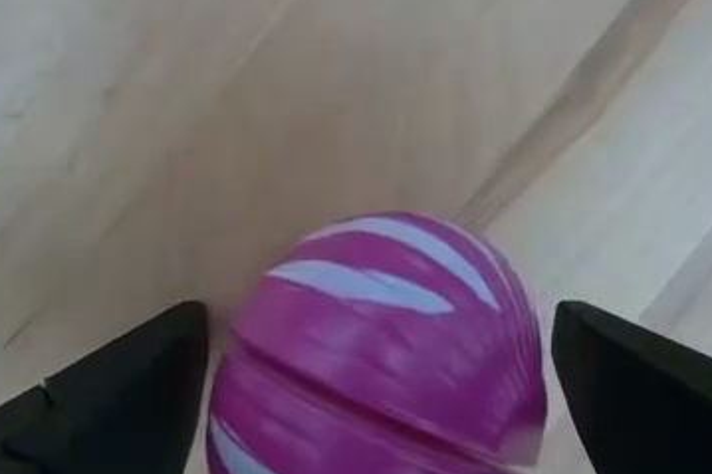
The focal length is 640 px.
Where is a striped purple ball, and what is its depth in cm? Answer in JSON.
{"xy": [381, 387], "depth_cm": 7.7}
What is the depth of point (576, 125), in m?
0.118
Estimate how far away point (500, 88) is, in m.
0.113
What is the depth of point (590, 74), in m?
0.117
